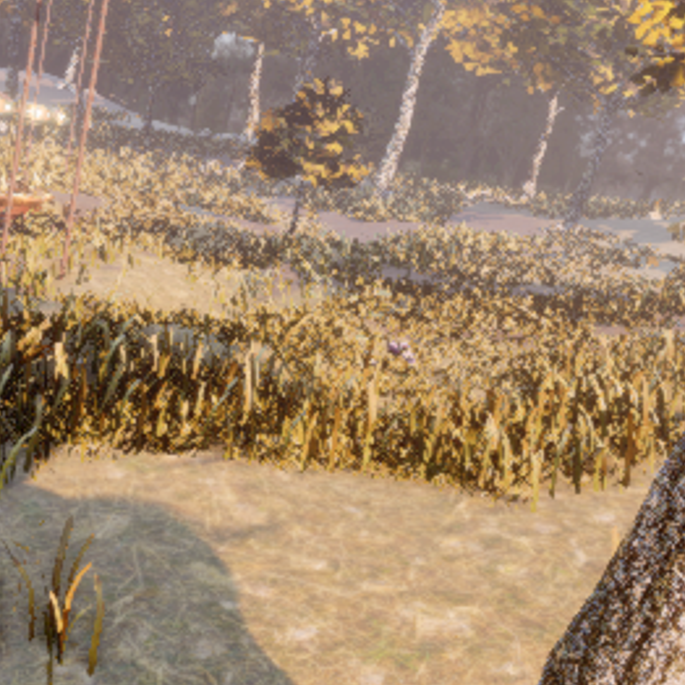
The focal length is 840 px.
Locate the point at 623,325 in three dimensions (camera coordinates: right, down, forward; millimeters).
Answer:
(7780, -525, 24627)

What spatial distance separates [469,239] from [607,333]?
55.0ft

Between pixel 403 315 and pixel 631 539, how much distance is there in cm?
1939

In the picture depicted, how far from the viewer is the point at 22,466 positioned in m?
10.7

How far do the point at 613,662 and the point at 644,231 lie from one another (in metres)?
48.5

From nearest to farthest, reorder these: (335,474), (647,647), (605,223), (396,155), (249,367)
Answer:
(647,647) → (335,474) → (249,367) → (605,223) → (396,155)

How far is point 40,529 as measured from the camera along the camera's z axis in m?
9.30

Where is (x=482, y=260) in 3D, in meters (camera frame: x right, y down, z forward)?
(5.73, -3.55, 36.26)

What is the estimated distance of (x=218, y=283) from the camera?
28328 millimetres

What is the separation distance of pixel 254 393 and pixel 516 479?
4.54 metres

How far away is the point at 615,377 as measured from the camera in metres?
16.7

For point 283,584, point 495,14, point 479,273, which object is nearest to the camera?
point 283,584

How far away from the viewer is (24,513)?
955cm

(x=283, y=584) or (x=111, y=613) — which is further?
(x=283, y=584)

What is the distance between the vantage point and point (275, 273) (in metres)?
30.4

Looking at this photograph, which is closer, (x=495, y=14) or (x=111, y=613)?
(x=111, y=613)

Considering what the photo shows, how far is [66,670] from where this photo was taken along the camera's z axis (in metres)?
7.06

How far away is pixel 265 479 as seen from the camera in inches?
468

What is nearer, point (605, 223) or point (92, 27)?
point (605, 223)

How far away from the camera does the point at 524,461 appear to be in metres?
12.8

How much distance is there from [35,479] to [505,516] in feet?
20.1

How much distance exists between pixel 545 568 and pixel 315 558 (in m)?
2.62

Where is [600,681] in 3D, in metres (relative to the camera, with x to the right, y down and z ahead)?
(1.49, 1.99, 5.19)
